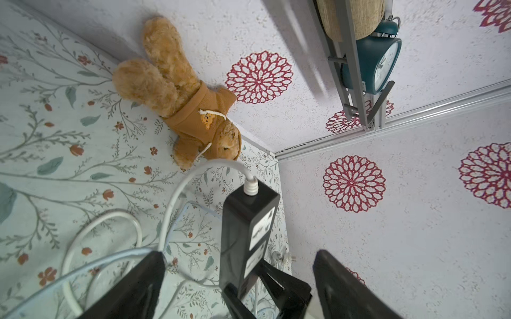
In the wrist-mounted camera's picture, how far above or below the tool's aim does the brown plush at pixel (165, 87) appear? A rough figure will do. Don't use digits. Five centimetres up.
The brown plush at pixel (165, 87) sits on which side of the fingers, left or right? Left.
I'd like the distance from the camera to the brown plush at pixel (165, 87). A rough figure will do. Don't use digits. Thirty centimetres.
